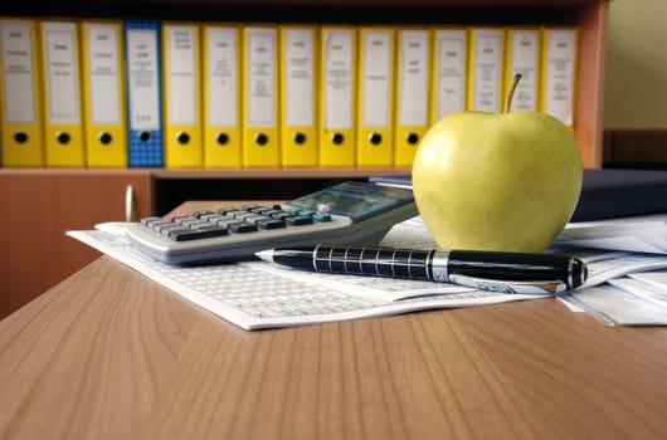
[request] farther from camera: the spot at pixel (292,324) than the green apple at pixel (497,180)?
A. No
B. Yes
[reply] A
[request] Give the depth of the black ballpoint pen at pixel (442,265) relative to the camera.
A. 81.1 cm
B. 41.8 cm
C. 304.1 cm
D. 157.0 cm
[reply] B
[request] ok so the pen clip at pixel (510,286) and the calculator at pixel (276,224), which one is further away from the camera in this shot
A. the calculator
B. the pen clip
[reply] A
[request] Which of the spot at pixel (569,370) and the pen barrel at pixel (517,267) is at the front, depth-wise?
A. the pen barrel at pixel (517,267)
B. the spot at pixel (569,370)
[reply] B
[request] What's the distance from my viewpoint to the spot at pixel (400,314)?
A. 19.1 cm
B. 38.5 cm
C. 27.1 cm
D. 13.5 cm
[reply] B
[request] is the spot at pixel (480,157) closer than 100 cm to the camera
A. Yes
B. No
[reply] A
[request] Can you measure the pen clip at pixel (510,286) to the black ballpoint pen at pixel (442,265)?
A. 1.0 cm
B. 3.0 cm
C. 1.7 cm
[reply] B
